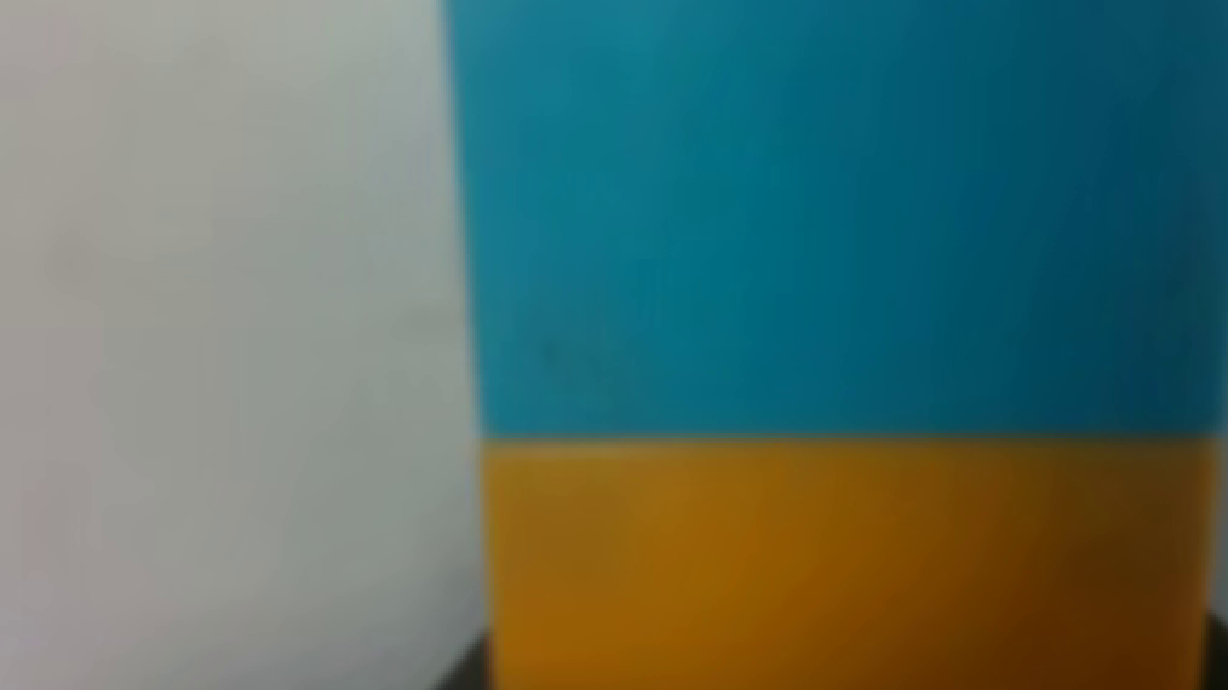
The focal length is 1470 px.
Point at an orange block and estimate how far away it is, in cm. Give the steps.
Location: (848, 650)
Endpoints: (492, 653), (1202, 653)
Size in pixels = 1202 − 492 = 710 px
True size ≈ 4.1 cm
Depth = focal length × true size / size in pixels = 1470 × 4.1 / 710 = 8.5 cm
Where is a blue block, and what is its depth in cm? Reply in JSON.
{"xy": [848, 71], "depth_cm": 7.2}
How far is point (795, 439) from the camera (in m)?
0.079
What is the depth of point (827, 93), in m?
0.073
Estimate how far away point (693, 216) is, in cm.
7.5
